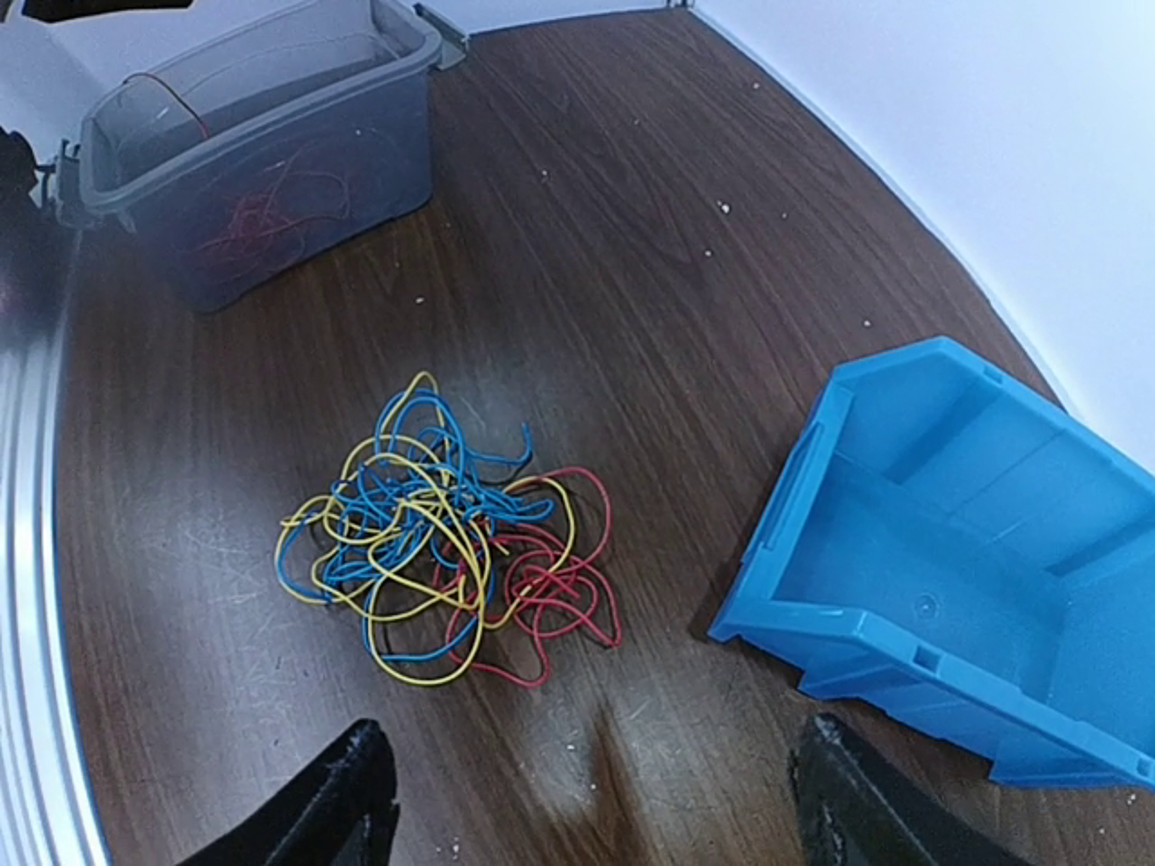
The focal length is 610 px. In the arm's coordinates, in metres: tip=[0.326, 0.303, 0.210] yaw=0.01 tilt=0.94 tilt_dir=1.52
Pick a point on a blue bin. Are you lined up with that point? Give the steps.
Blue bin: pixel (957, 543)
Going straight down, the gripper lands at: (568, 754)
Gap right in the image: about 0.231 m
Gap up in the image: about 0.098 m
Image right, in the arm's axes = (cos(yaw), sin(yaw)) = (cos(0.01), sin(0.01)) = (1.000, 0.010)
Image up, in the arm's axes = (-sin(yaw), cos(yaw)) = (-0.010, 1.000)
Move = gap right * image right + gap up * image up = 0.231 * (1.000, 0.010) + 0.098 * (-0.010, 1.000) = (0.230, 0.100) m
Goal = tip + move = (0.326, 0.303) + (0.230, 0.100) = (0.556, 0.403) m
Distance to move = sqrt(0.230^2 + 0.100^2) = 0.251 m
Lined up (within 0.02 m)? 0.251 >= 0.02, so no
